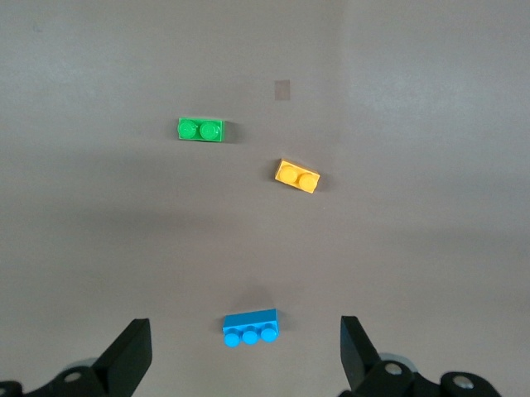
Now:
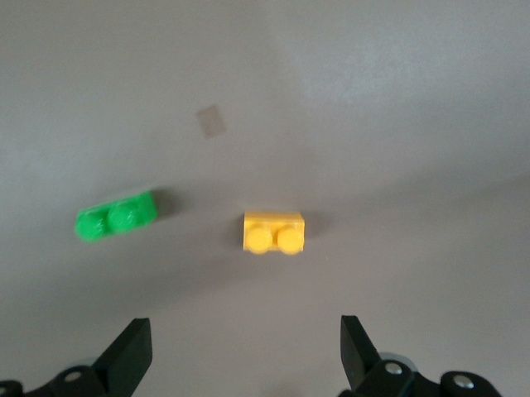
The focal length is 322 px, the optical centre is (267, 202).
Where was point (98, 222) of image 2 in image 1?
[195, 127]
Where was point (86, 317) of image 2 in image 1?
[152, 191]
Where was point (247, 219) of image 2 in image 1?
[283, 161]
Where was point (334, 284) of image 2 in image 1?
[322, 227]
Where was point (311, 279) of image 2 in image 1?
[309, 219]
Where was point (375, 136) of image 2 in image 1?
[384, 137]
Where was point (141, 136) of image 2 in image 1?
[234, 83]
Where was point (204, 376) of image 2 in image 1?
[213, 261]
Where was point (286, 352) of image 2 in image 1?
[274, 264]
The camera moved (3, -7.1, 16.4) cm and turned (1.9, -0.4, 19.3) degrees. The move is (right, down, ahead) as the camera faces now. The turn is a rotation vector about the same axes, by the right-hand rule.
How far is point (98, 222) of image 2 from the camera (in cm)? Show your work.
Same point in image 1: (195, 127)
Lens distortion: small
Corrected for the turn = (195, 127) rotated by (-1.9, 0.4, -19.3) degrees = (179, 165)
Disparity in x = 179 - 98 = 81 px
Pixels from centre = 179 - 267 = -88 px
Depth = (focal length × move right - pixels from centre × move ahead) / disparity = (322 × 3 - (-88) × 16.4) / 81 = (966 - (-1443.2)) / 81 = 2409.2 / 81 = 29.7 cm
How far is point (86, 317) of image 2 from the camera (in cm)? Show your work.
Same point in image 1: (152, 191)
Lens distortion: small
Corrected for the turn = (152, 191) rotated by (-1.9, 0.4, -19.3) degrees = (159, 240)
Disparity in y = 240 - 317 = -77 px
Pixels from centre = 240 - 202 = 38 px
Depth = (focal length × move down - pixels from centre × move ahead) / disparity = (322 × (-7.1) - 38 × 16.4) / (-77) = (-2286.2 - 623.2) / (-77) = -2909.4 / (-77) = 37.8 cm
